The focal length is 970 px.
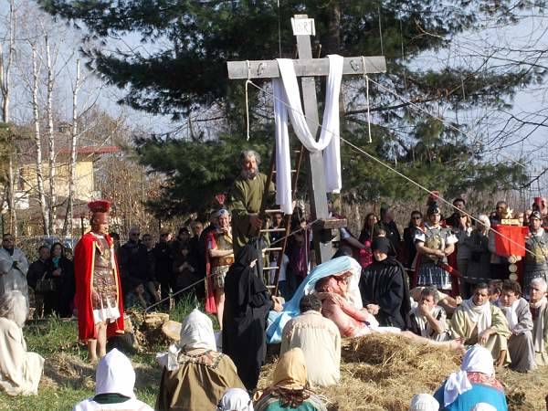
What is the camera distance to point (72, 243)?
2119 cm

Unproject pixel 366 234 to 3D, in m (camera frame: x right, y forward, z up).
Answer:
(1.28, 13.45, -0.40)

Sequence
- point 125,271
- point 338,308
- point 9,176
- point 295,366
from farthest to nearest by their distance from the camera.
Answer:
1. point 9,176
2. point 125,271
3. point 338,308
4. point 295,366

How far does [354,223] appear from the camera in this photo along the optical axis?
71.6 feet

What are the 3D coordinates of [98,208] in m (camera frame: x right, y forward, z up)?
(-1.81, 10.02, -0.03)

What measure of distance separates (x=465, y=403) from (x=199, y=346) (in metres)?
2.03

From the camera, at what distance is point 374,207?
56.6ft

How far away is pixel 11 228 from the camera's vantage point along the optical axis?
2319 cm

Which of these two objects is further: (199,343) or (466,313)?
(466,313)

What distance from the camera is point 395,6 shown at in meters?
15.8

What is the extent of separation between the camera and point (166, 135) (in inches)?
642

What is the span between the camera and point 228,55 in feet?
52.0

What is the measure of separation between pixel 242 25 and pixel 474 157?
420 cm

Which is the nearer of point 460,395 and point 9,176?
point 460,395

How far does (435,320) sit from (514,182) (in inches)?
188

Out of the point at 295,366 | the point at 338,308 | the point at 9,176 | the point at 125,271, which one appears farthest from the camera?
the point at 9,176

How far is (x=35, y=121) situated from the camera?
28422mm

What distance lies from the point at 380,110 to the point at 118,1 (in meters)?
4.81

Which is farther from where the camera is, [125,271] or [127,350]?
[125,271]

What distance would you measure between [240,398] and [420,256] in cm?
752

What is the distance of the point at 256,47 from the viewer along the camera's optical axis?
609 inches

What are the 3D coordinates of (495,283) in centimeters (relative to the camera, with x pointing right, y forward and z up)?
(259, 1136, -91)

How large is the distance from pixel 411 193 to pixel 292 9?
339cm
